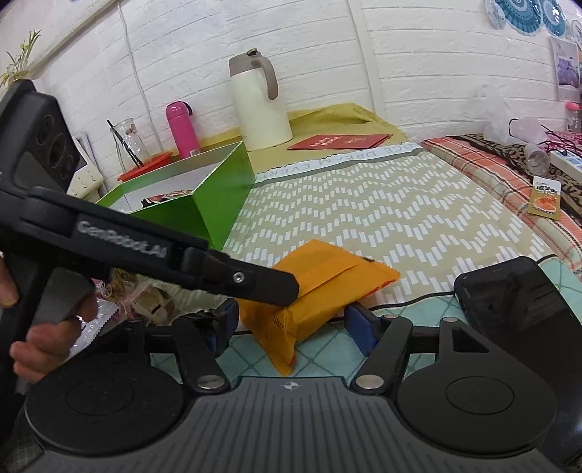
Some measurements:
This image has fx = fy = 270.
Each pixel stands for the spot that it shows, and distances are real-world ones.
how far between the point at (492,340) and the point at (120,279)
=> Roughly 303 mm.
What is the distance between the camera and the point at (258,348)?
=> Roughly 159 mm.
Pick the nearer of the point at (492,340) and the point at (326,468).
=> The point at (326,468).
